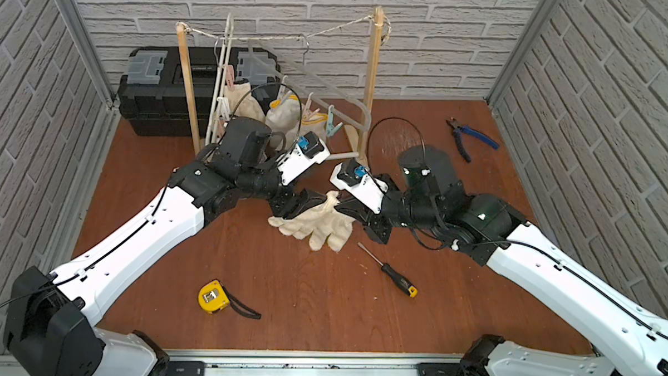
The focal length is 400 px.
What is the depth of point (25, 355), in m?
0.43
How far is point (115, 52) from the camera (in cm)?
115.1
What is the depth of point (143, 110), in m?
1.03
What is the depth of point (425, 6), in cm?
104.0
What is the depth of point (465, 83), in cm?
123.4
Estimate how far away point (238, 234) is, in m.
0.95
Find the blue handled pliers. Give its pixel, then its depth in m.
(458, 130), 1.147 m
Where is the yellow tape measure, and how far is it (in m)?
(213, 296), 0.832 m
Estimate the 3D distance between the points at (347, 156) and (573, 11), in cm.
62.8
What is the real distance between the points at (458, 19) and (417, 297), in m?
0.71
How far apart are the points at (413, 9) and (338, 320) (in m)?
0.77
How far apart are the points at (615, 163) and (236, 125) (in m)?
0.77
